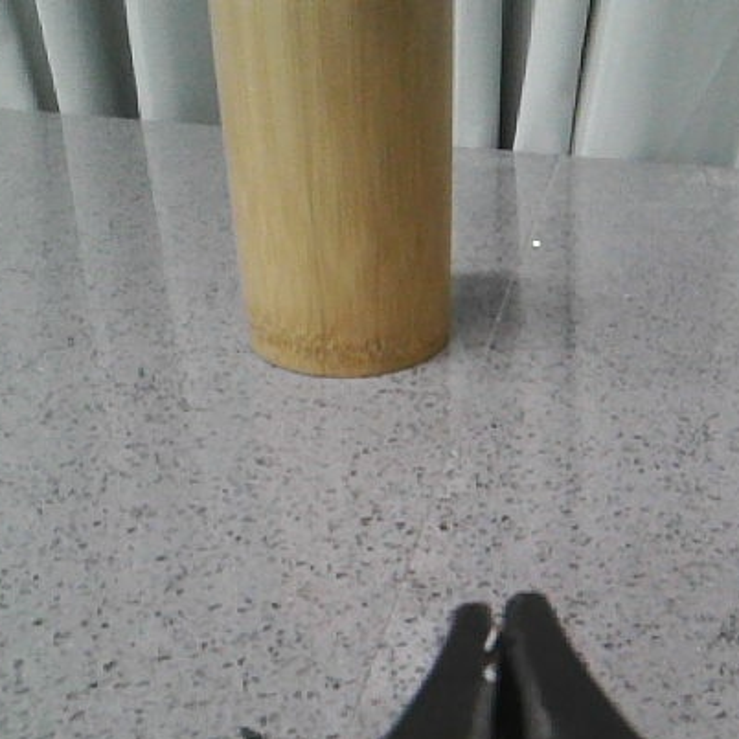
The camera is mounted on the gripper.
* **the bamboo holder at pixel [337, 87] depth from viewpoint:** 0.28 m.
* **sideways move to the bamboo holder:** 0.05 m to the left.
